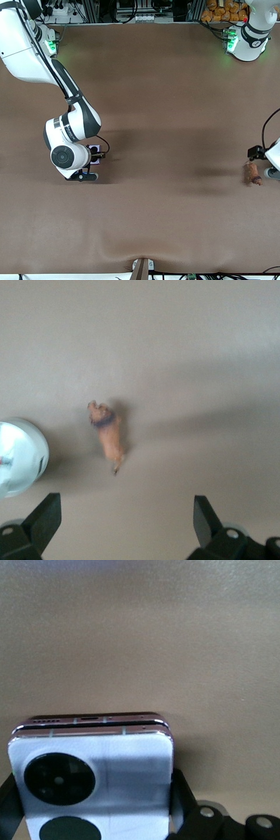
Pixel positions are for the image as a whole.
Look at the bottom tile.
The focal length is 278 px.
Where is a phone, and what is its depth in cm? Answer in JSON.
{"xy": [93, 784], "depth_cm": 12.7}
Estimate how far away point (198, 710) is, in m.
0.129
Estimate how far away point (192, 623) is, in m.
0.112
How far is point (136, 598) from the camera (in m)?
0.109
